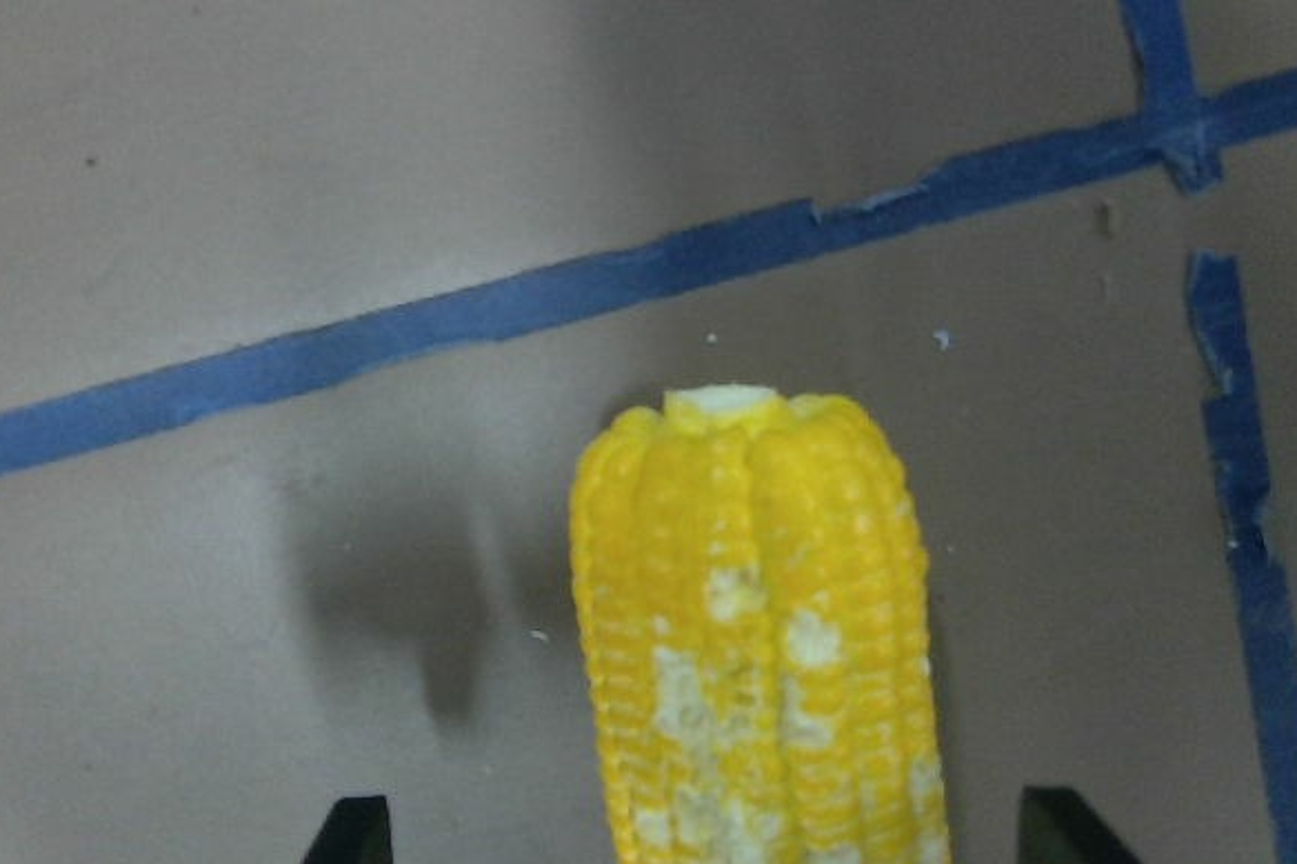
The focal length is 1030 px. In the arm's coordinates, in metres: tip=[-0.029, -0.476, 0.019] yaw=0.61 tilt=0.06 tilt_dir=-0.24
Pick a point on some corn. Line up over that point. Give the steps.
Corn: pixel (751, 560)
Spot straight below the gripper: (696, 817)
Gap right in the picture ≈ 0.004 m
Gap up in the picture ≈ 0.047 m
Picture right, in the arm's axes = (cos(yaw), sin(yaw)) = (cos(0.61), sin(0.61)) = (0.820, 0.573)
Picture up, in the arm's axes = (-sin(yaw), cos(yaw)) = (-0.573, 0.820)
Move = gap right × picture right + gap up × picture up = 0.004 × (0.820, 0.573) + 0.047 × (-0.573, 0.820) = (-0.024, 0.041) m
Goal = tip + move = (-0.029, -0.476) + (-0.024, 0.041) = (-0.053, -0.435) m
Length of the move = √((-0.024)² + 0.041²) = 0.048 m
Lined up before moving (within 0.02 m)? 0.048 ≥ 0.02, so no
